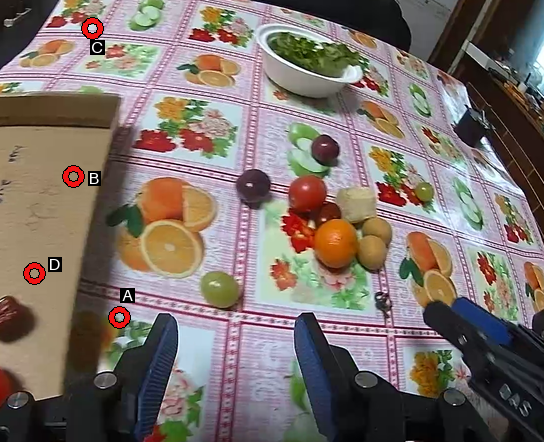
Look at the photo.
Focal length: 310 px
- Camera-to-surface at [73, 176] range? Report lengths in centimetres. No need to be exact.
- Approx. 21 centimetres.
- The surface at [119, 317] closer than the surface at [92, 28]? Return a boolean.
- True
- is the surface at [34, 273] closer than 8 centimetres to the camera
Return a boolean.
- False
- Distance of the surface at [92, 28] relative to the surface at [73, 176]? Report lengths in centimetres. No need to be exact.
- Approx. 31 centimetres.
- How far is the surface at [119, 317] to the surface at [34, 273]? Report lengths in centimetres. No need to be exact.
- Approx. 7 centimetres.
